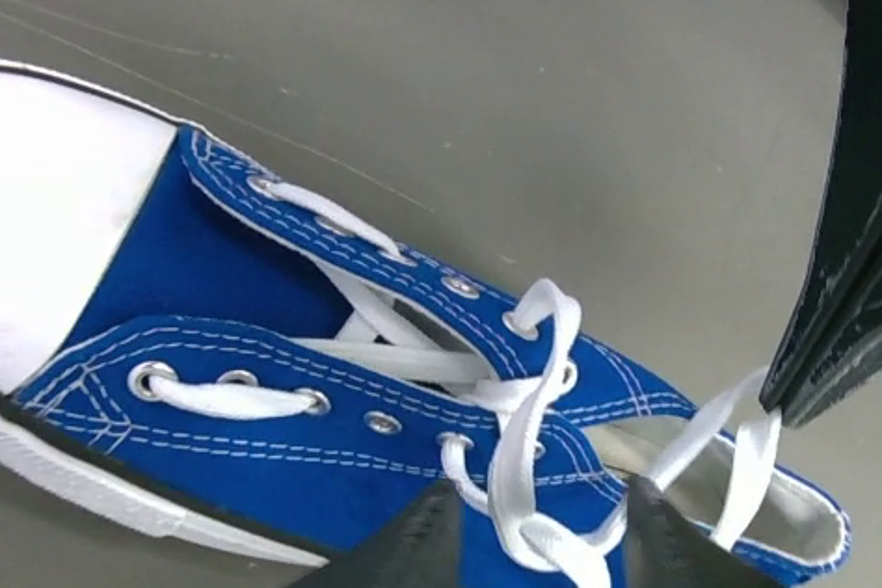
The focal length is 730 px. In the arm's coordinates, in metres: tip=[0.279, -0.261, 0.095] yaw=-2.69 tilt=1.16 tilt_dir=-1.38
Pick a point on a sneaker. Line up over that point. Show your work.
Sneaker: pixel (183, 341)
Spot straight below the gripper: (511, 501)
Gap right in the image ≈ -0.067 m
Gap up in the image ≈ 0.034 m
Image right, in the arm's axes = (cos(yaw), sin(yaw)) = (cos(-2.69), sin(-2.69)) = (-0.900, -0.436)
Image up, in the arm's axes = (-sin(yaw), cos(yaw)) = (0.436, -0.900)
Move = gap right × image right + gap up × image up = -0.067 × (-0.900, -0.436) + 0.034 × (0.436, -0.900) = (0.075, -0.001) m
New position = tip + move = (0.279, -0.261) + (0.075, -0.001) = (0.354, -0.262) m
Distance to move = √(0.075² + (-0.001)²) = 0.075 m
Lined up before the move (within 0.02 m)? 0.075 ≥ 0.02, so no
